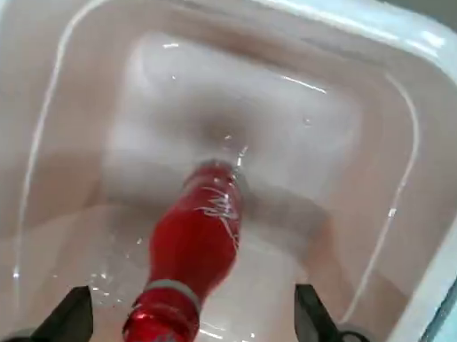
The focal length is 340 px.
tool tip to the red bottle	27mm
